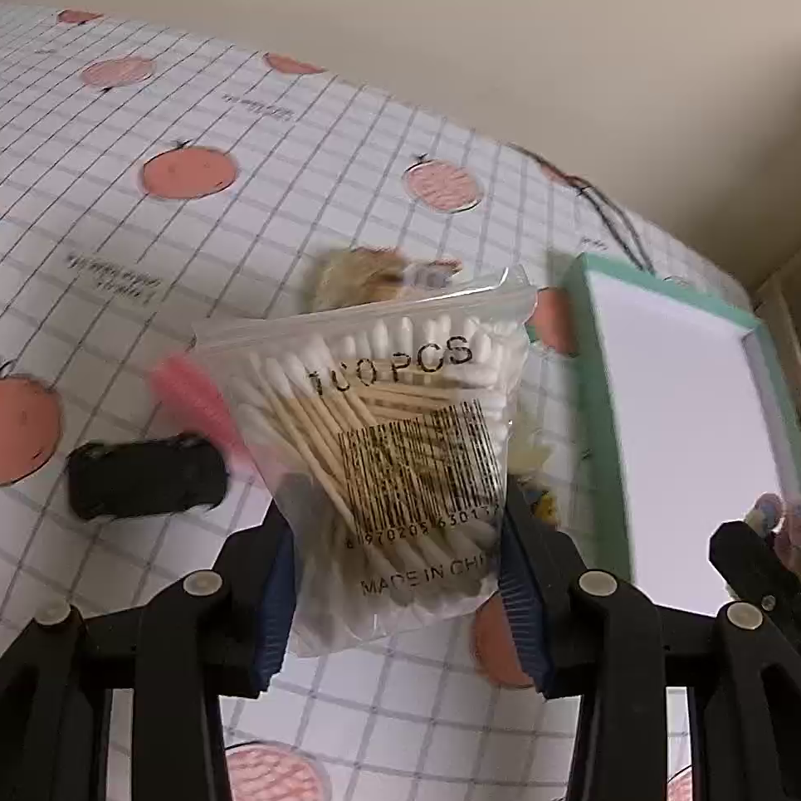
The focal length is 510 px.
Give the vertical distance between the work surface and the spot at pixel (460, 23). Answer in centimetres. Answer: 7.7 cm
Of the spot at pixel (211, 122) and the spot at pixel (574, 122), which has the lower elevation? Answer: the spot at pixel (211, 122)
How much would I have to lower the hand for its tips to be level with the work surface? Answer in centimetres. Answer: 11.2 cm
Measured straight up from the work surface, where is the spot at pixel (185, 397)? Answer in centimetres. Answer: 2.2 cm
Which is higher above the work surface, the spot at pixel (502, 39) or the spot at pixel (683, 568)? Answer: the spot at pixel (502, 39)
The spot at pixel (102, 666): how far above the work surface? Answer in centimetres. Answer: 14.5 cm
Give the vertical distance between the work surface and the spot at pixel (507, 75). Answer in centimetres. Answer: 4.3 cm
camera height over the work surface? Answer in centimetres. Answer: 23.5 cm
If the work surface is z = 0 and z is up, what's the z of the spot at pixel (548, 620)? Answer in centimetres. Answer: 16.3 cm
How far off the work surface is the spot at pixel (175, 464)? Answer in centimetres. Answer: 2.5 cm
